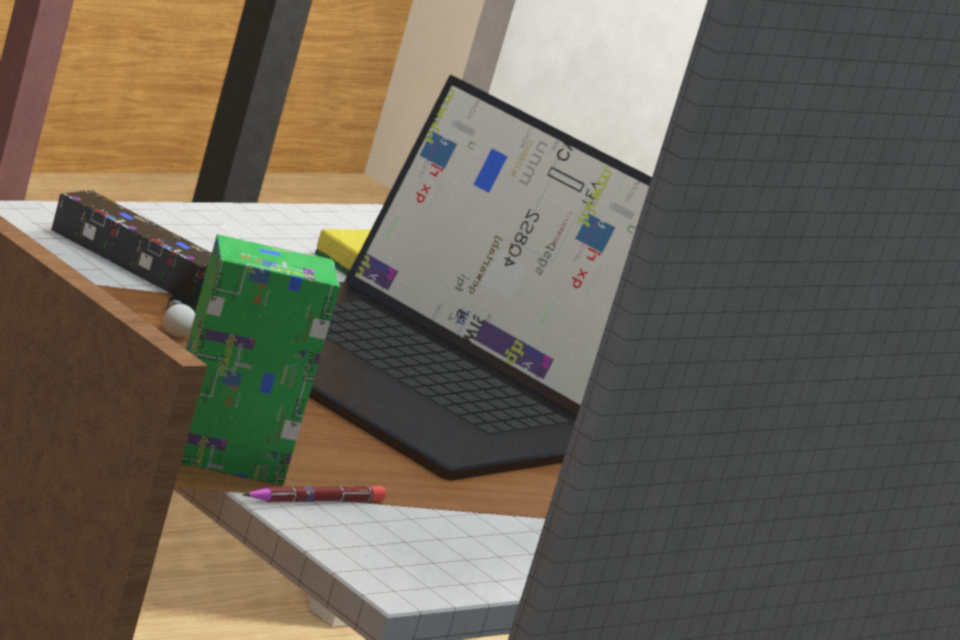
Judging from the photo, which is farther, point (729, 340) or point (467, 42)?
point (467, 42)

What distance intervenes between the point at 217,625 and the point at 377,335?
5.343 feet

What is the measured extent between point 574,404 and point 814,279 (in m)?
0.61

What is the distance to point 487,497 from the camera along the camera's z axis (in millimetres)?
2661

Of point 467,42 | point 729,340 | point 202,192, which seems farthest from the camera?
point 467,42

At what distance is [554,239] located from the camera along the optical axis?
9.606ft

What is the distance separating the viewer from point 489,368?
2925mm

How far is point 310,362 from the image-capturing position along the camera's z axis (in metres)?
2.53

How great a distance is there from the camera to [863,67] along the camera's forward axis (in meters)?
2.24

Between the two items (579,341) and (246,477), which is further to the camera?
(579,341)

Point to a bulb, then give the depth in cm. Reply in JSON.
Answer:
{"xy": [178, 319], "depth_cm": 279.4}

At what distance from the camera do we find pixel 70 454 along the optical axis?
87.40 inches

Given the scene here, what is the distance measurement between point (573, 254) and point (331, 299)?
1.483 feet

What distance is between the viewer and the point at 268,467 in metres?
2.55

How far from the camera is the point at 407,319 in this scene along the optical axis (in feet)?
9.81

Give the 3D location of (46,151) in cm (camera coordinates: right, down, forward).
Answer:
(-81.8, -31.8, 611.7)

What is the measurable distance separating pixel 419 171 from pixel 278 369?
0.54 m

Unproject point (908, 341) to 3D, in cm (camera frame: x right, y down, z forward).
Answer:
(31.8, 1.6, 240.7)

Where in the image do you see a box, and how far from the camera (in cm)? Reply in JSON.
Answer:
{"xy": [256, 355], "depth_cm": 251.8}
